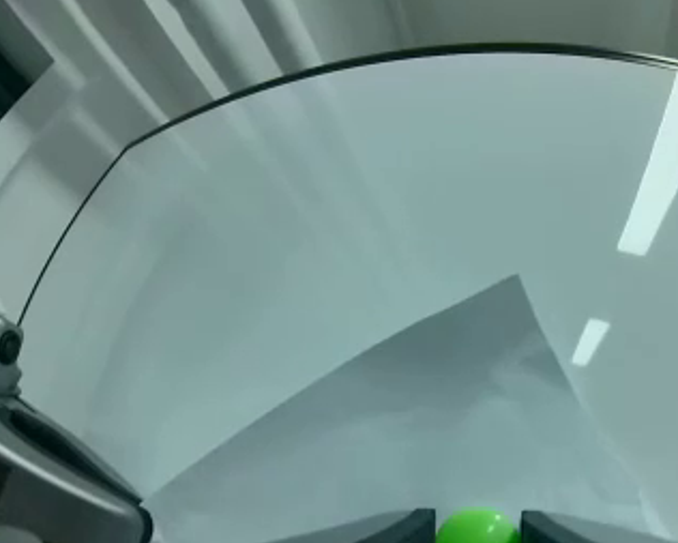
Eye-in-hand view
<question>What's the depth of the surface at (217, 157) in this frame?</question>
<answer>36.4 cm</answer>
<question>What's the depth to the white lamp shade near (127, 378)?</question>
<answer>I can't spot any white lamp shade.</answer>
<question>Can the camera see the paper right now? (Y/N)</question>
<answer>Y</answer>
